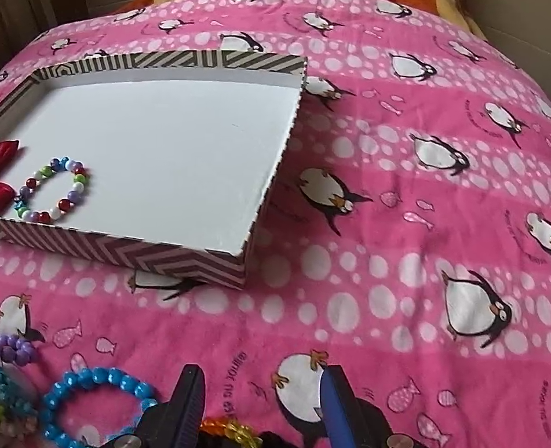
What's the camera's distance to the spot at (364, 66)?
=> The camera is 35.7 centimeters from the spot at (364, 66).
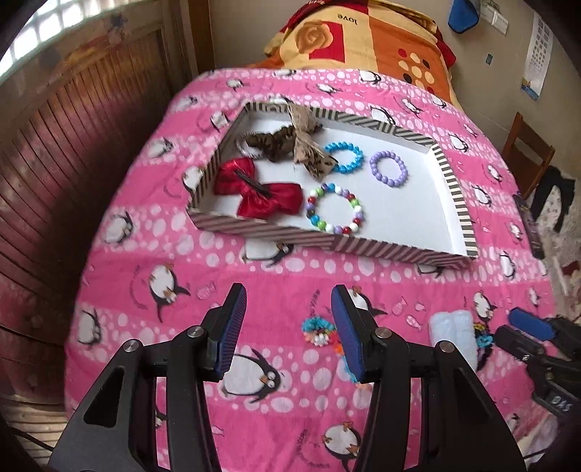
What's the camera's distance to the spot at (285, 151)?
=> The camera is 28.1 centimeters from the spot at (285, 151).
